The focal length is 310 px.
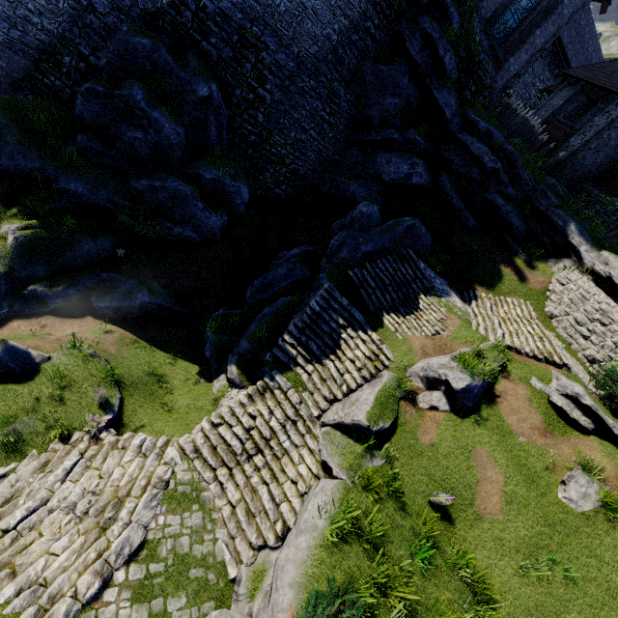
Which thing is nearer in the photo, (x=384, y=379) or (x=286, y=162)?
(x=384, y=379)

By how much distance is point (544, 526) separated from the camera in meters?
8.65

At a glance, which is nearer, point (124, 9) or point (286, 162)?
point (124, 9)

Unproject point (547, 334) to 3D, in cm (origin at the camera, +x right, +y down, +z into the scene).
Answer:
(1110, 119, 1435)

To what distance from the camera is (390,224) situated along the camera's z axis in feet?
51.7

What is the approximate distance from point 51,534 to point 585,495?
1387 cm

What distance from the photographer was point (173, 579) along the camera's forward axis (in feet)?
22.5

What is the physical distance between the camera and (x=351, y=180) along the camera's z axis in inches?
711

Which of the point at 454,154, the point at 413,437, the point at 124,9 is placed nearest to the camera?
the point at 413,437

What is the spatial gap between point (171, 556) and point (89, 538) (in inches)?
70.9

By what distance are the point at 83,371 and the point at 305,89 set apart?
16530 millimetres

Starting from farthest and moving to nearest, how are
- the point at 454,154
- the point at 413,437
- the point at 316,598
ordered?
the point at 454,154, the point at 413,437, the point at 316,598

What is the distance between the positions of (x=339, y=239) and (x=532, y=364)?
9908 millimetres

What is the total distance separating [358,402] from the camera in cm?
1015

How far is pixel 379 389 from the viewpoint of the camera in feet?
34.2

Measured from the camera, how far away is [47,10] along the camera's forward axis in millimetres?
12555

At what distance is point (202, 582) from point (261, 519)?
5.87 feet

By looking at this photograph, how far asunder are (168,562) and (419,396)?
8703mm

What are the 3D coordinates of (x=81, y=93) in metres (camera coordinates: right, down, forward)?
(-9.18, -8.71, 12.48)

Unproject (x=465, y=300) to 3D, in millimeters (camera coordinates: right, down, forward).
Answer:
(8300, -434, 16344)

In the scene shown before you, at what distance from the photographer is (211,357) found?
12.1 metres

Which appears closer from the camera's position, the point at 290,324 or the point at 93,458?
the point at 93,458

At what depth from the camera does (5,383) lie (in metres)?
8.69
